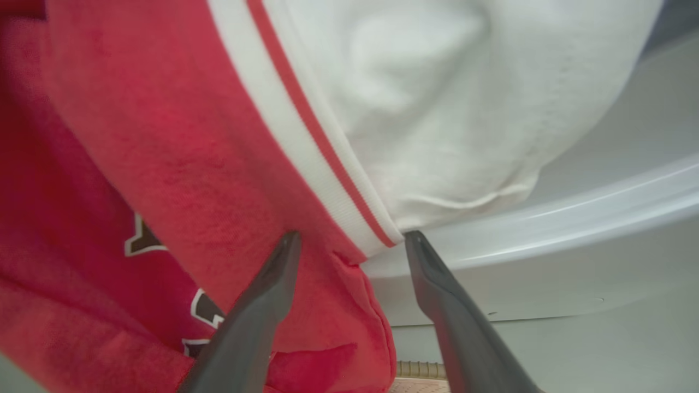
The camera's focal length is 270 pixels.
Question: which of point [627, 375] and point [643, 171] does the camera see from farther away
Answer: point [627, 375]

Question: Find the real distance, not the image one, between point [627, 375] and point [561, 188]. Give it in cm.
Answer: 35.8 cm

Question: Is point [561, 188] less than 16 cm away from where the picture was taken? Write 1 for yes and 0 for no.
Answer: 1

